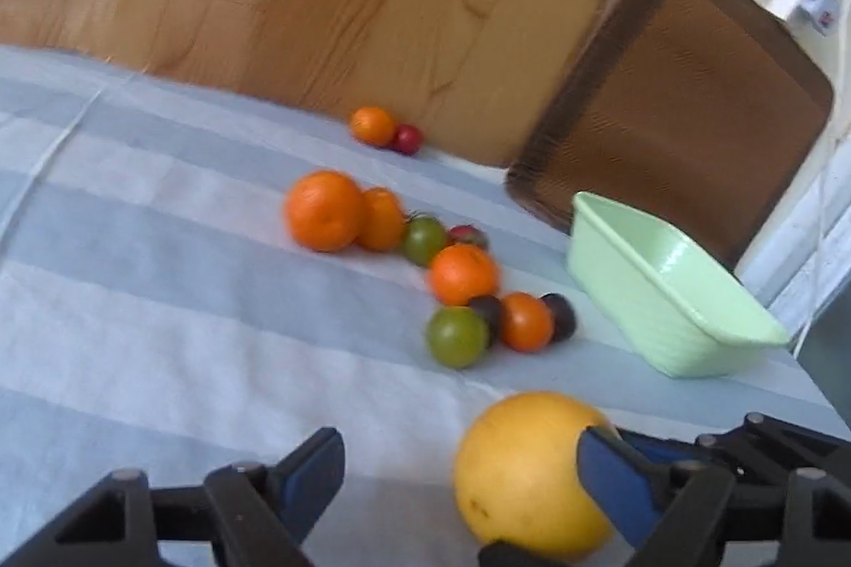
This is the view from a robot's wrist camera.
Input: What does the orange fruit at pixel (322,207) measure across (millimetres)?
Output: 42 millimeters or so.
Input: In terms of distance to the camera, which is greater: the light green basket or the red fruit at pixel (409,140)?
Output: The red fruit is the farther one.
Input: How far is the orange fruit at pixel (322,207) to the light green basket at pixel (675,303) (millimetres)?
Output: Roughly 218 millimeters.
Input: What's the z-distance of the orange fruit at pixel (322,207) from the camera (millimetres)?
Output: Roughly 258 millimeters from the viewpoint.
